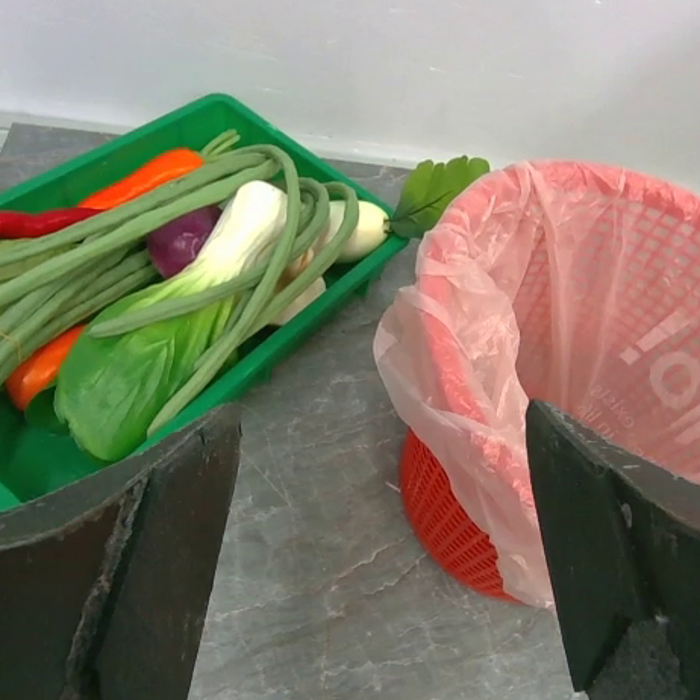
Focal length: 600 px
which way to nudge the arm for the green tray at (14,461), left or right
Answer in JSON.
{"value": "left"}
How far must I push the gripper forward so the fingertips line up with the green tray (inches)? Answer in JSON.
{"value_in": 4.5}
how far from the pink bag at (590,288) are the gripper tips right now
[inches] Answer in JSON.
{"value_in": 11.5}
